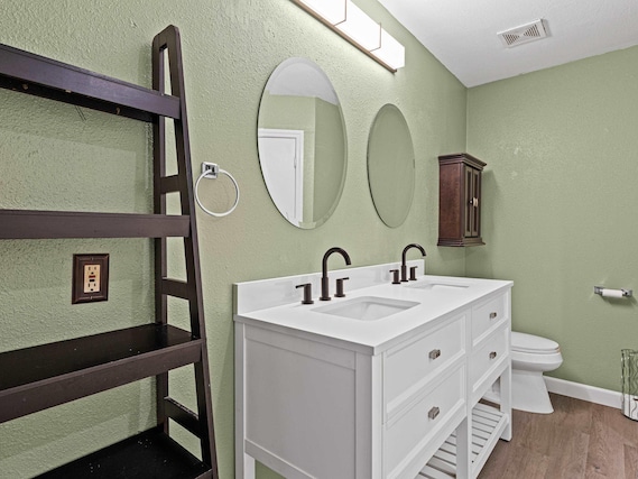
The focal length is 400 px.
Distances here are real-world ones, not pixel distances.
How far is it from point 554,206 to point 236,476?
277 centimetres

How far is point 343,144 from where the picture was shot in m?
1.91

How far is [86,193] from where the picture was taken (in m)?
1.00

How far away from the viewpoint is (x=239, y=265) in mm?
1395

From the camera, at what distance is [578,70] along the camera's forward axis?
2842 mm

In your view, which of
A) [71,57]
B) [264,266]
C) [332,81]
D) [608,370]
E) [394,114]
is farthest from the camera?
[608,370]

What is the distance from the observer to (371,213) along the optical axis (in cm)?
212

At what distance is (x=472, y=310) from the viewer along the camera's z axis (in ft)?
5.46

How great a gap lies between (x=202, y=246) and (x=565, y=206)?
2.72 m

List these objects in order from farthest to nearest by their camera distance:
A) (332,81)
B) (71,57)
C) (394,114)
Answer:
(394,114)
(332,81)
(71,57)

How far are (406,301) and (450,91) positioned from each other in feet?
6.84

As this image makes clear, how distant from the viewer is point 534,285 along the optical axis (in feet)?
9.97

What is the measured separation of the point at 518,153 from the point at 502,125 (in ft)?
0.86

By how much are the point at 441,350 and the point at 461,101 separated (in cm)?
251

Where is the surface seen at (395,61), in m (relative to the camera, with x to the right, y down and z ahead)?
(0.42, -0.98, 2.18)

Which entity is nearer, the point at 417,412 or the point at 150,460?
the point at 150,460

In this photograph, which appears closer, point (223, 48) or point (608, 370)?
point (223, 48)

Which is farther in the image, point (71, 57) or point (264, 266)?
point (264, 266)

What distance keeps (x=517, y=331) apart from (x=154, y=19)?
10.3 ft

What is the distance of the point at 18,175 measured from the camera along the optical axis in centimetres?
89

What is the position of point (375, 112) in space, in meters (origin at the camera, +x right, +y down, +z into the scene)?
(0.30, -0.68, 2.14)

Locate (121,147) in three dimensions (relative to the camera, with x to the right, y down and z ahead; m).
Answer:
(-0.54, -0.25, 1.08)

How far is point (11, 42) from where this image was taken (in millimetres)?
881
